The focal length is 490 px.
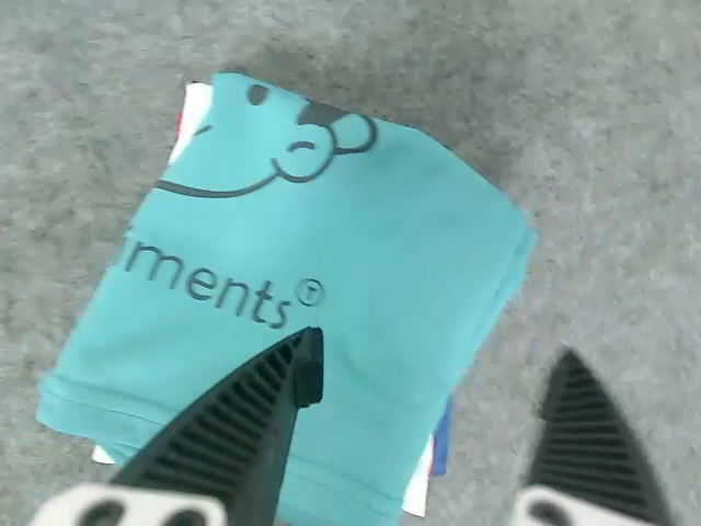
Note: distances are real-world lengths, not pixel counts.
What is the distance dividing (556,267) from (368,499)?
173 mm

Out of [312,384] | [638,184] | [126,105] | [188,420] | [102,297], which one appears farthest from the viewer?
[638,184]

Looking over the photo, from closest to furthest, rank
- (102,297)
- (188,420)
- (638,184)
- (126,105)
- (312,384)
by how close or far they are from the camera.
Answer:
1. (188,420)
2. (312,384)
3. (102,297)
4. (126,105)
5. (638,184)

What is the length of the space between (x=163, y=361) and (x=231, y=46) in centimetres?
16.8

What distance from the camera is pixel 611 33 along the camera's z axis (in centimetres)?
29.3

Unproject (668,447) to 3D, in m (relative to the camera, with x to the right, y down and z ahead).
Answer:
(0.191, 0.114, 0.306)

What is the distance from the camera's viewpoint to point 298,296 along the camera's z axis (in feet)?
0.689

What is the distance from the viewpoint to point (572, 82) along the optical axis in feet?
0.954

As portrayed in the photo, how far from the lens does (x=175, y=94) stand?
25.9cm

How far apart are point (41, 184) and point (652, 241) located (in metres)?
0.343

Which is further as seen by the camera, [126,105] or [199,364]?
[126,105]

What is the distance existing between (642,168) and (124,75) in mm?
297

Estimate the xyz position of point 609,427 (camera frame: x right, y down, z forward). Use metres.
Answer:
(0.046, 0.031, 0.092)

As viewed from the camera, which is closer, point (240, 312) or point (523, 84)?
point (240, 312)

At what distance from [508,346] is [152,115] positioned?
0.234m

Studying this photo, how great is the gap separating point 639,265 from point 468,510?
0.178m

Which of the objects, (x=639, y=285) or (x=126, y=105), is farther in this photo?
(x=639, y=285)

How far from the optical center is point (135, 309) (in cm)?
19.5

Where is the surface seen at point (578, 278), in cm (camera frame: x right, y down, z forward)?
(12.9, 0.9, 29.4)

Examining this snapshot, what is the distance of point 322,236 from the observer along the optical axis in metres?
0.211

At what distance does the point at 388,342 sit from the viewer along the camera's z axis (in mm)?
208

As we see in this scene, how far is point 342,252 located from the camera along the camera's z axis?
0.695 ft

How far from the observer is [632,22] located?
0.295 metres
